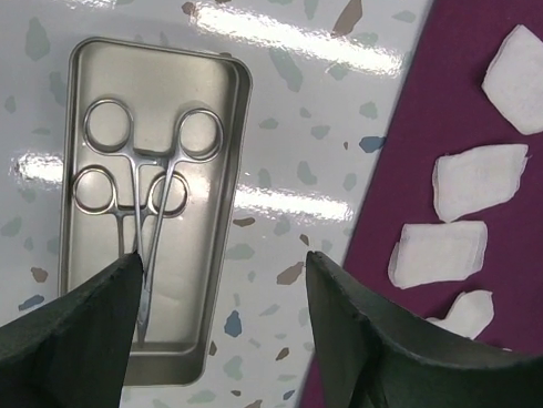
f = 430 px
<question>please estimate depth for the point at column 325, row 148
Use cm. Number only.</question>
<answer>27.2</answer>
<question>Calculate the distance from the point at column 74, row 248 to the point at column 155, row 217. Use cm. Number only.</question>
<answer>5.1</answer>
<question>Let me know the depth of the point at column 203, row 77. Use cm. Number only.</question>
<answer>23.5</answer>
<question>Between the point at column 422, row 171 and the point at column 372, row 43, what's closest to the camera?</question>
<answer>point at column 372, row 43</answer>
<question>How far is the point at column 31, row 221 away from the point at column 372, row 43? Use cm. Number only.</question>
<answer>22.3</answer>
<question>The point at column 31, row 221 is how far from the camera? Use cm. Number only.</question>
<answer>23.7</answer>
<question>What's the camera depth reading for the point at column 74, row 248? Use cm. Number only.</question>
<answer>25.0</answer>
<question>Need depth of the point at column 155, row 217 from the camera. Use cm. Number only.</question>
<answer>25.6</answer>
